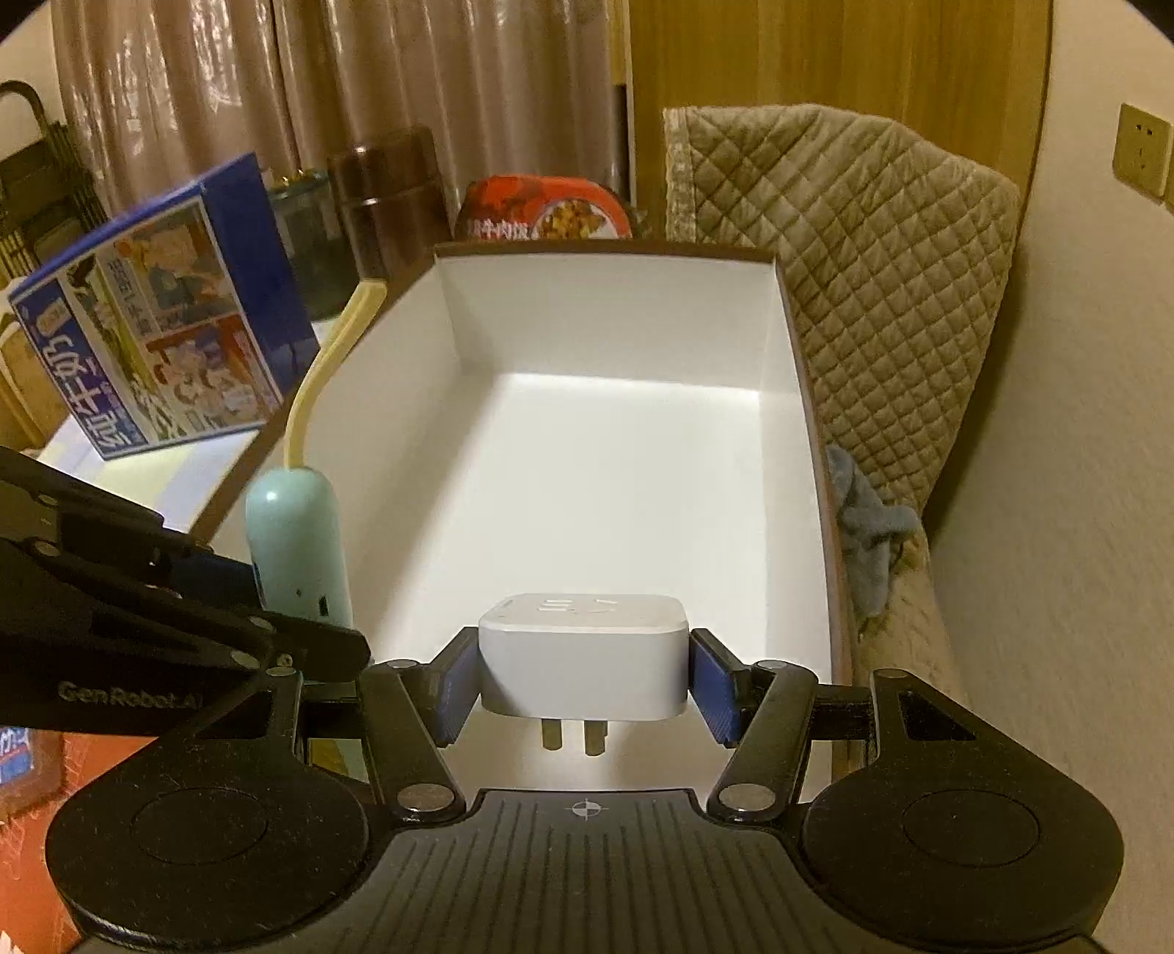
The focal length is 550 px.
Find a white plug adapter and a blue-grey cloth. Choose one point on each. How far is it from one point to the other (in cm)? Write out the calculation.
White plug adapter: pixel (593, 657), depth ~ 12.0 cm
Blue-grey cloth: pixel (874, 528), depth ~ 57.3 cm
Gap across the image ~ 33.2 cm
Depth gap = 57.3 - 12.0 = 45.3 cm
Total distance = sqrt(gap across the image**2 + depth gap**2) = sqrt(33.2**2 + 45.3**2) = 56.2 cm
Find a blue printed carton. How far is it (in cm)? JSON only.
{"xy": [169, 329], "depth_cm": 33.3}
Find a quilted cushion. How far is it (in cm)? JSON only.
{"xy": [890, 233], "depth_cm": 46.3}
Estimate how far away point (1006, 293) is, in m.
0.526
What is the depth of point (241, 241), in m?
0.319
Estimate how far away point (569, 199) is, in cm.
43.3
